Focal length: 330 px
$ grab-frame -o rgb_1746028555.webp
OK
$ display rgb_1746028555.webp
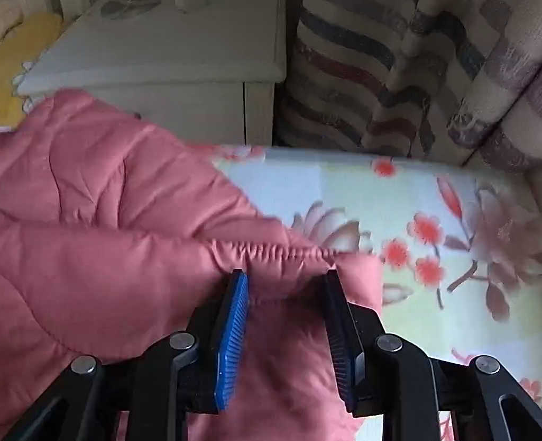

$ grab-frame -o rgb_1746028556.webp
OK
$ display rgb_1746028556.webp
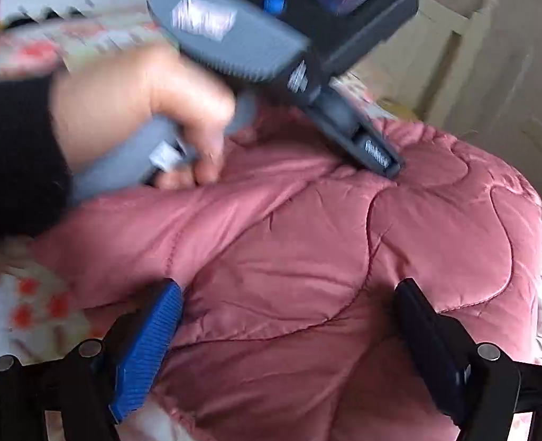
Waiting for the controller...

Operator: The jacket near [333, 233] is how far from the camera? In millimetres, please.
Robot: 137
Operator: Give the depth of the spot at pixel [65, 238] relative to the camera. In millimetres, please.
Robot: 114
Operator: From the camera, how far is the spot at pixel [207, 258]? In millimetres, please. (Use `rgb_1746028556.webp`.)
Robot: 130
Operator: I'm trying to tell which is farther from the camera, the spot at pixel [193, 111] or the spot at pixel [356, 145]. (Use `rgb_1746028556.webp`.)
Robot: spot at pixel [356, 145]
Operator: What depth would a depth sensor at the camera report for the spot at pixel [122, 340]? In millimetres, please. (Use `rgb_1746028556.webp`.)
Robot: 79
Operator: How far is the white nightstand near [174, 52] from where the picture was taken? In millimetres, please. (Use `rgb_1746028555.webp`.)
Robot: 482
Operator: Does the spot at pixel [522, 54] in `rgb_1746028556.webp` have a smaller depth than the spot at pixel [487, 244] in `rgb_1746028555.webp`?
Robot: No
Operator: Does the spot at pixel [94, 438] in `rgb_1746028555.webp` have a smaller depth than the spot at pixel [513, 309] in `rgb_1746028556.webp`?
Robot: Yes
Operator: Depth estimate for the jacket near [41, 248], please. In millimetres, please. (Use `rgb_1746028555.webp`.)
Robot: 108
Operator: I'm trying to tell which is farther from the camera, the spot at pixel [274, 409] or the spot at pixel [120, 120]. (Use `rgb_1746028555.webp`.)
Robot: spot at pixel [120, 120]
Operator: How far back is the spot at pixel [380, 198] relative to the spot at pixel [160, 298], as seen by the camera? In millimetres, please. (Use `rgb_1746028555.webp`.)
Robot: 83
